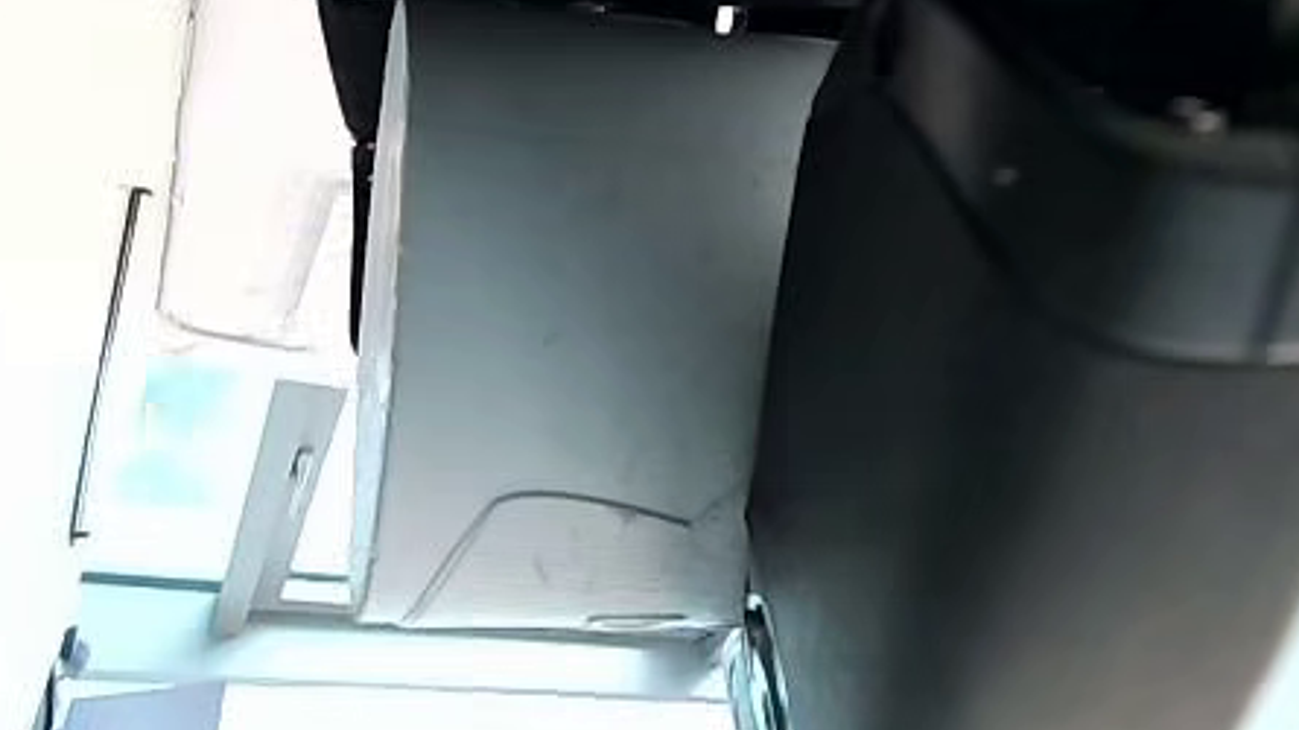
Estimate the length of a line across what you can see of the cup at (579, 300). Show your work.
True span ≈ 6.1 cm
Edges: (538, 633), (615, 16)
Span in the image = √((615 - 538)² + (633 - 16)²) = 622 px
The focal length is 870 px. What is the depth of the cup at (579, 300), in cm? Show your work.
Distance from the camera = focal length × true span / span in the image = 870 × 6.1 / 622 = 8.5 cm
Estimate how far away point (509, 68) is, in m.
0.08
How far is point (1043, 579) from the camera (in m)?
0.05
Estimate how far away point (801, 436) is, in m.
0.07
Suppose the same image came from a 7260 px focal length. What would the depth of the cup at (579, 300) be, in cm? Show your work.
Distance from the camera = focal length × true span / span in the image = 7260 × 6.1 / 622 = 71.2 cm
